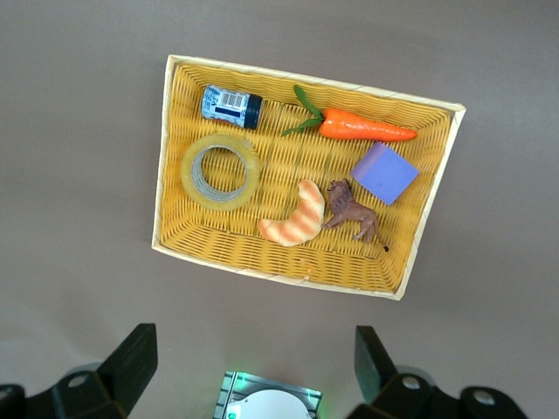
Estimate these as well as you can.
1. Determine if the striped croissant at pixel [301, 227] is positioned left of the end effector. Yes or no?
no
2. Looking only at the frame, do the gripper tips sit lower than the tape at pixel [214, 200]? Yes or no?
yes
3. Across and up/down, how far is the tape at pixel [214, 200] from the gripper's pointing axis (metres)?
left: 0.084 and up: 0.037
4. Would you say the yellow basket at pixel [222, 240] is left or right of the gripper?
left
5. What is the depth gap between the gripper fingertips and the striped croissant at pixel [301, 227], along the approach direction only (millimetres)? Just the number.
346
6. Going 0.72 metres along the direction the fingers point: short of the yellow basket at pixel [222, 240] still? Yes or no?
no
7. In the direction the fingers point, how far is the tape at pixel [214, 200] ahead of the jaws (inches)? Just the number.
13.2
